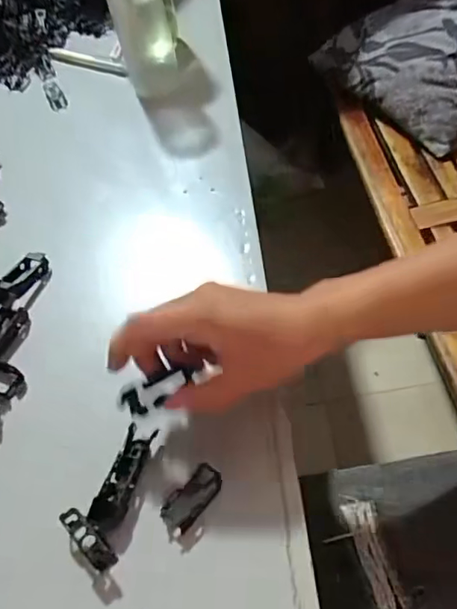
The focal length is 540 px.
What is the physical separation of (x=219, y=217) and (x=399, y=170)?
1.717 feet

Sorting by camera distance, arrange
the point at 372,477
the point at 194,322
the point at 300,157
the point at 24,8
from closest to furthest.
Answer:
the point at 194,322 → the point at 372,477 → the point at 24,8 → the point at 300,157

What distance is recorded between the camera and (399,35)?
0.925m

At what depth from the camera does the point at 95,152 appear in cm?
63.2

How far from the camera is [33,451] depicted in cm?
37.7

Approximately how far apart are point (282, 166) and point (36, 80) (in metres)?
0.720

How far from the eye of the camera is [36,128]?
654mm

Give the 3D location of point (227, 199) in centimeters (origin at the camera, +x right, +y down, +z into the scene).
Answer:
(0.0, -10.0, 51.4)

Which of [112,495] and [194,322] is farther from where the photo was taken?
[112,495]

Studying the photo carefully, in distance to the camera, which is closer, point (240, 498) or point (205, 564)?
point (205, 564)

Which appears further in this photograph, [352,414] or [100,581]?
[352,414]

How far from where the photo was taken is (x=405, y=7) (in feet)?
3.149

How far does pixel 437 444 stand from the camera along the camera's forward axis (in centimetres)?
83.5

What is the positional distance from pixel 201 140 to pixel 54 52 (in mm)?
325

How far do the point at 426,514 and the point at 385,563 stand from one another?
0.047 meters

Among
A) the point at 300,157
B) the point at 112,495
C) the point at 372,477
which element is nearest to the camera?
the point at 112,495

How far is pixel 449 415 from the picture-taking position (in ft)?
2.735

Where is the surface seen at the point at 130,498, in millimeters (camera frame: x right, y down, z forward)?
(-60, 120, 337)

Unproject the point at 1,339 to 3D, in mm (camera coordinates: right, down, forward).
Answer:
(-181, 28, 442)

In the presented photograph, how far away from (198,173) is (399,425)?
53.3 centimetres

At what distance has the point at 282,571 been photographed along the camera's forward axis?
0.999ft

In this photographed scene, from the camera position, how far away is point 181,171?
55.1cm

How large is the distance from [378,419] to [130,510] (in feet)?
1.944
